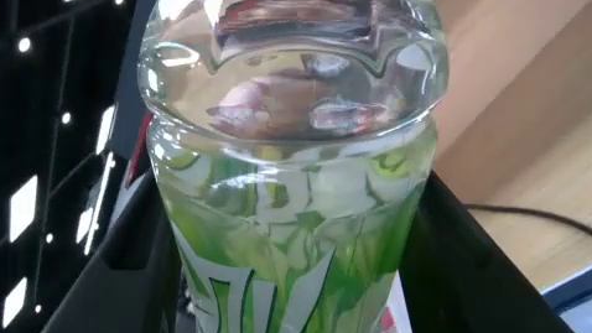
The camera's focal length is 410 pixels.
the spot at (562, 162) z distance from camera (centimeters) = 38.5
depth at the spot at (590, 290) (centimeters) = 22.5
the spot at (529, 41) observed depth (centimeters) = 47.8
